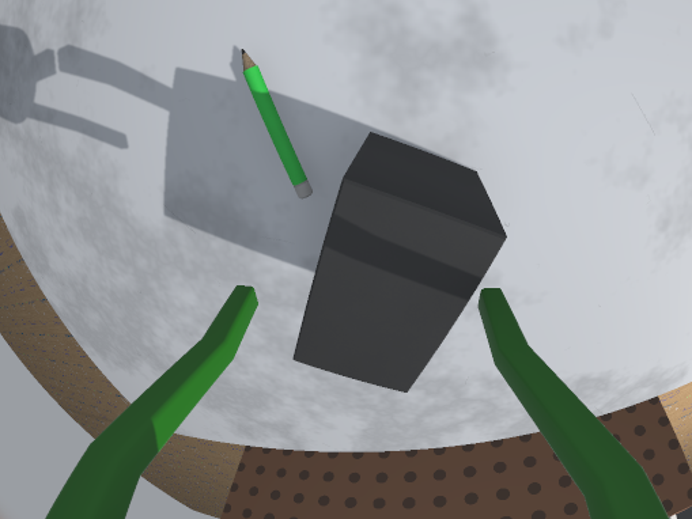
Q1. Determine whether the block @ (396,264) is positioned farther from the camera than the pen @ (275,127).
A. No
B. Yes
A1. A

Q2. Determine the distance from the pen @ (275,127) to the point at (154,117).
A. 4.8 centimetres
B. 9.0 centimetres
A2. B

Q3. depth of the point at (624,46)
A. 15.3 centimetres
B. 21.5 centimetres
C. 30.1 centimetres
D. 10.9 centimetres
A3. D

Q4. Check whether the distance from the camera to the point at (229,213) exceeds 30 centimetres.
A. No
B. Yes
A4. A

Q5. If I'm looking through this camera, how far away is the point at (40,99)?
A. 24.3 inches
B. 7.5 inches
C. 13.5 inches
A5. B

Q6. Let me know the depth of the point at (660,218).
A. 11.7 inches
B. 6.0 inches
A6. B

